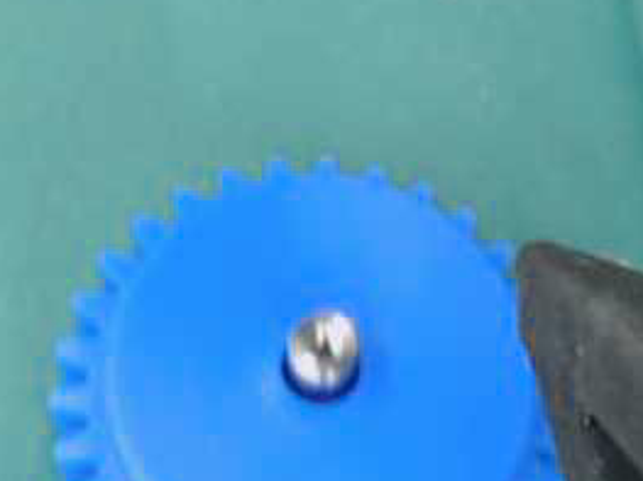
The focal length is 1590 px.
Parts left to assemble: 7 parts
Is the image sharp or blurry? Blurry
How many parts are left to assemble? 7 parts
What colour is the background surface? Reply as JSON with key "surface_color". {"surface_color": "green"}
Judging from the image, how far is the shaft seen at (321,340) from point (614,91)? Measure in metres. 0.117 m.
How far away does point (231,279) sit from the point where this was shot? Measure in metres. 0.276 m.
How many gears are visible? One
